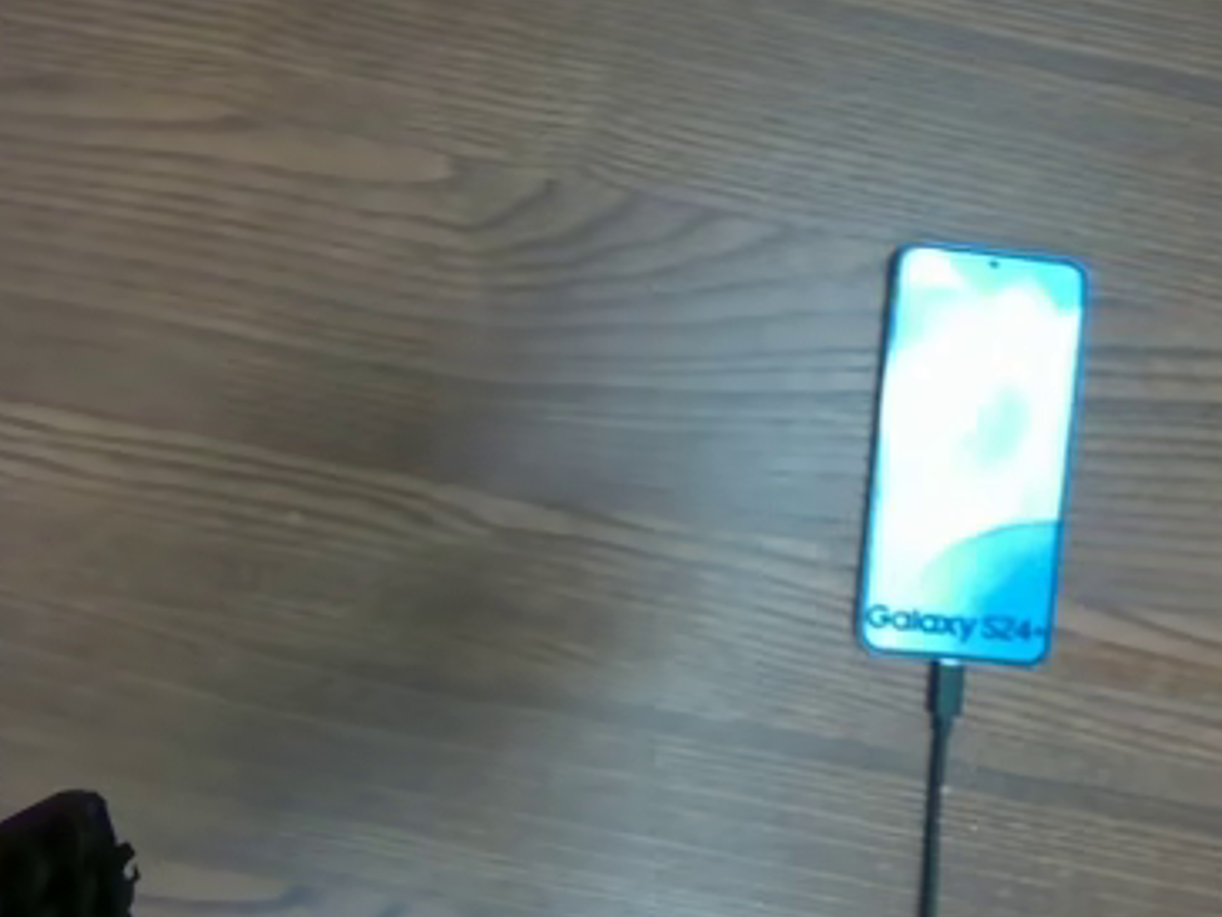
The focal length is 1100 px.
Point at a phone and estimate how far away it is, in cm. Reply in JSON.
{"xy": [978, 364], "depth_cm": 41.8}
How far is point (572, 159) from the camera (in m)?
0.42
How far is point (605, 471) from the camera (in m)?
0.42
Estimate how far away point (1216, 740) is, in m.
0.43
